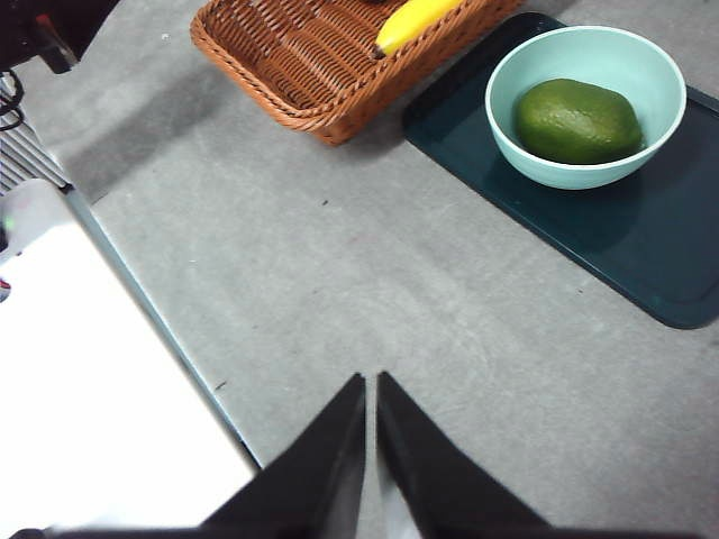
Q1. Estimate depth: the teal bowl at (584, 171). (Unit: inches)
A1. 12.1 in

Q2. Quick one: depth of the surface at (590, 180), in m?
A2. 0.320 m

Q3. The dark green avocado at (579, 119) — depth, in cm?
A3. 32.7 cm

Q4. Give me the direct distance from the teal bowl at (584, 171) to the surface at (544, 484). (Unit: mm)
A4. 184 mm

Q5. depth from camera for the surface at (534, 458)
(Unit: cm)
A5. 29.3 cm

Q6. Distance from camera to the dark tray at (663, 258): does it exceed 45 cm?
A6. no

